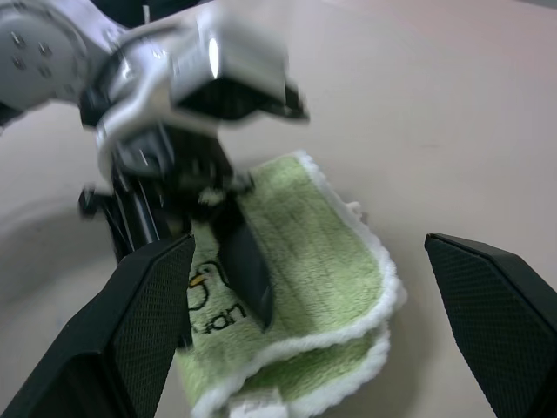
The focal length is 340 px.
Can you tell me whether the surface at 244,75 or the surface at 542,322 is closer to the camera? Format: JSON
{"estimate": "surface at 542,322"}
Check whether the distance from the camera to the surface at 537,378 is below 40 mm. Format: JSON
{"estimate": false}
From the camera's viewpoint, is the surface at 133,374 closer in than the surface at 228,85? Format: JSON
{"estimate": true}
